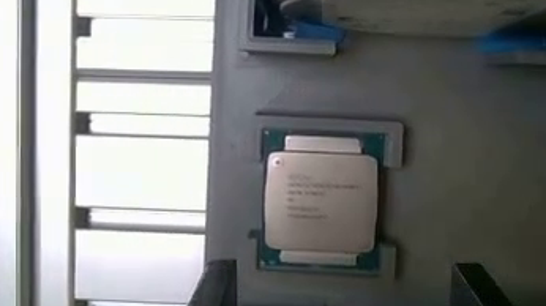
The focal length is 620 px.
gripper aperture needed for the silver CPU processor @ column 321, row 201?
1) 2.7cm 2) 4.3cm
2
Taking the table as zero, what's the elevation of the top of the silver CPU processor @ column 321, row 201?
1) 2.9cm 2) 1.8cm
2
